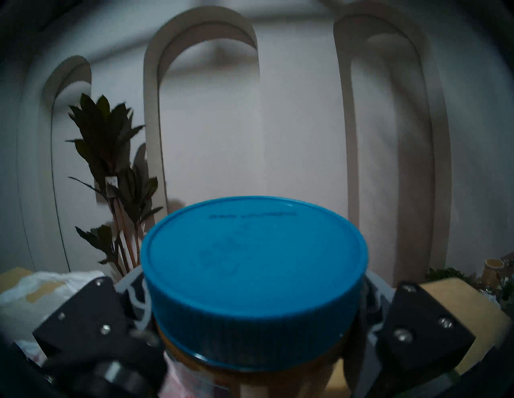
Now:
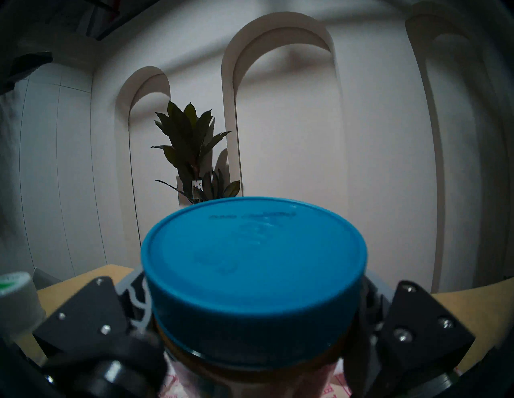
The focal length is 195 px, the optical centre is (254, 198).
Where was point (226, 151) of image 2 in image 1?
[144, 145]
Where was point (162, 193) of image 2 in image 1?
[80, 191]
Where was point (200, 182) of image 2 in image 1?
[115, 178]
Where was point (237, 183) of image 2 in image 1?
[155, 179]
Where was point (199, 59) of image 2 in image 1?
[123, 49]
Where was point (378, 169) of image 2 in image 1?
[292, 168]
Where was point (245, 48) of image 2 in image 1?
[172, 40]
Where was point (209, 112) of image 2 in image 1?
[123, 104]
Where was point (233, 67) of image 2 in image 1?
[158, 58]
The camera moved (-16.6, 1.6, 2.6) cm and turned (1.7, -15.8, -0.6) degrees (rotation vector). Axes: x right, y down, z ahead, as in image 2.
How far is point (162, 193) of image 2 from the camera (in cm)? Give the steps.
In image 1: (80, 191)
Lens distortion: too large to triangulate
Depth by eye: about 190.4 cm
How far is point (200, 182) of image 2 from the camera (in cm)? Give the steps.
In image 1: (115, 178)
Lens distortion: too large to triangulate
Depth by eye: about 134.1 cm
